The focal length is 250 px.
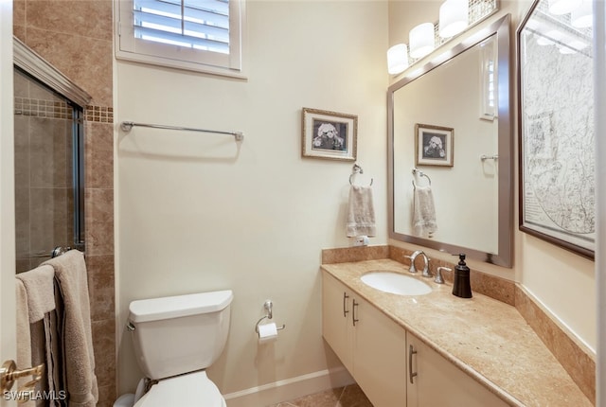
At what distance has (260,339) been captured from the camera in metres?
1.43

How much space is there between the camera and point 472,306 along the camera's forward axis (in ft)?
3.52

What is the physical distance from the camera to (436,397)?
797 mm

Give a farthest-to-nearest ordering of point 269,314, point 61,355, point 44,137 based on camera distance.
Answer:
point 269,314
point 44,137
point 61,355

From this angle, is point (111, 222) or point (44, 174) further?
point (111, 222)

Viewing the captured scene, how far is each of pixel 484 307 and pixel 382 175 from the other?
1.05 m

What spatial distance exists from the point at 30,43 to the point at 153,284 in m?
1.31

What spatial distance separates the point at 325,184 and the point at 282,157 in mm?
346

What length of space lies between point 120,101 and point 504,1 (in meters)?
1.92

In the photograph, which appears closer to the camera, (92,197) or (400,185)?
(92,197)

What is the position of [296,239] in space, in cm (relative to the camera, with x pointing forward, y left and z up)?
(164, 4, -24)

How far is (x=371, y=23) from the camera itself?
182 centimetres

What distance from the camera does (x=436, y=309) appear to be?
1037 mm

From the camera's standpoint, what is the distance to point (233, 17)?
4.94 ft

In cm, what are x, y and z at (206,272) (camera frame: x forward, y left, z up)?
(146, 57, -41)

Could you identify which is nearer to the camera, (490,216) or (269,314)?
(490,216)

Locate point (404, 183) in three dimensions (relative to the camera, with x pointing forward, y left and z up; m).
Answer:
(1.71, -0.71, 0.14)

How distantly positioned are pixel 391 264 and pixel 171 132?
1.63 metres

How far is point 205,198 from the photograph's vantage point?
146cm

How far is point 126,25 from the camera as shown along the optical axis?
134cm

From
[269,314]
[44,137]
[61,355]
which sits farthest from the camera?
[269,314]

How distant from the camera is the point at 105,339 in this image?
129 centimetres

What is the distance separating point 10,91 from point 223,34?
127cm
